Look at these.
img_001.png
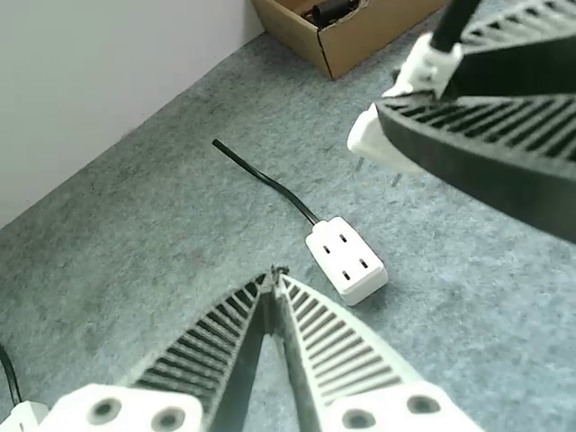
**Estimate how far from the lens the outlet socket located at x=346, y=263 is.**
It's 23.3 cm away.

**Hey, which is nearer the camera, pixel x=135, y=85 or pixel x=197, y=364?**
Pixel x=197, y=364 is in front.

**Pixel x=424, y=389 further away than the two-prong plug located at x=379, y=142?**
no

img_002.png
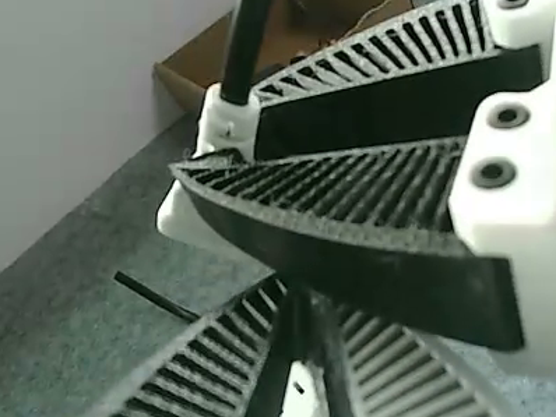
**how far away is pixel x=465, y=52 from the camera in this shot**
It's 10.8 cm away.

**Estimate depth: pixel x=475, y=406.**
Around 7.9 cm.

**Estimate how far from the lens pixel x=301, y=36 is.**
About 53.5 cm from the camera.

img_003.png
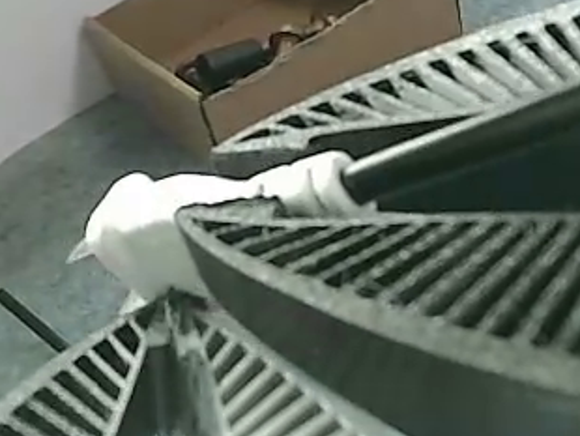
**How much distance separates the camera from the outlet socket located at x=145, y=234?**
11.1 cm, roughly.

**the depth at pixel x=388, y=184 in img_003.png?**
10.8 cm or so.

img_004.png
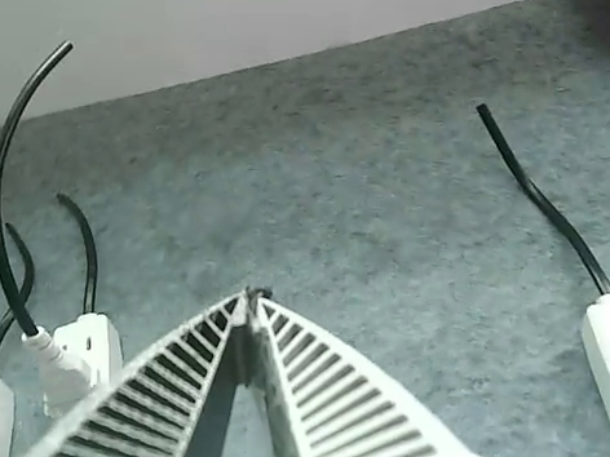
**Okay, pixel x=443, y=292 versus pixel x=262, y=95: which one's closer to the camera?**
Pixel x=443, y=292 is the nearer one.

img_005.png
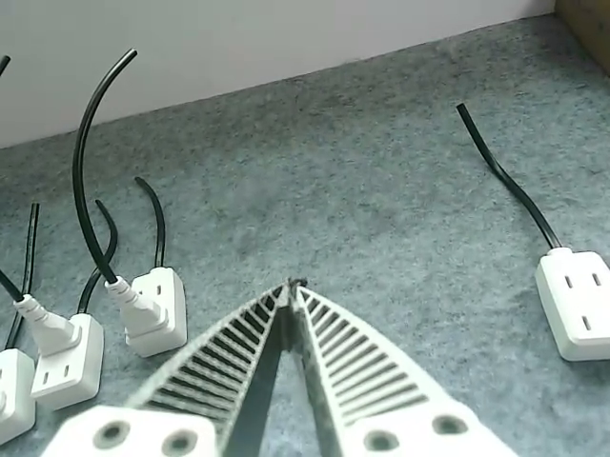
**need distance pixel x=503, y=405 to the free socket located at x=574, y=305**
The distance is about 5.6 cm.

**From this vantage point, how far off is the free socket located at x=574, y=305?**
Somewhere near 19.7 cm.

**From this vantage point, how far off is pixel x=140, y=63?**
Roughly 41.8 cm from the viewpoint.

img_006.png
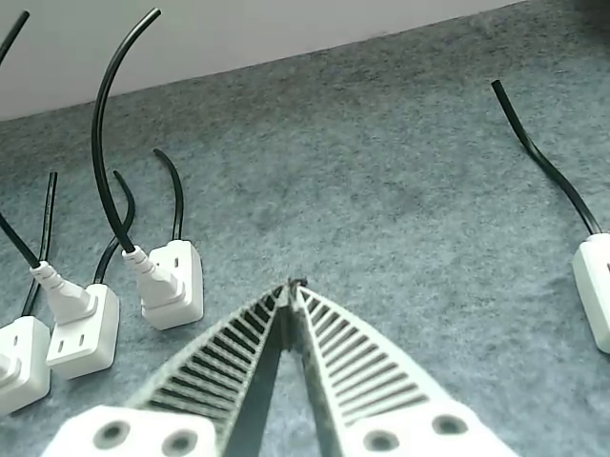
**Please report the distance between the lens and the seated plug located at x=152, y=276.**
About 22.2 cm from the camera.

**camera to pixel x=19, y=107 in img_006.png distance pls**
Around 46.6 cm.

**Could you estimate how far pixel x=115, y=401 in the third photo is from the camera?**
9.8 cm.

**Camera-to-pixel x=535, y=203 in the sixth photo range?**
Close to 24.7 cm.

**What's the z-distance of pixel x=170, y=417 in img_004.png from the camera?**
Roughly 8.7 cm from the viewpoint.

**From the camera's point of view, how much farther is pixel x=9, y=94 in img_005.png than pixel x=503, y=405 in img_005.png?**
Around 24.0 cm, I think.

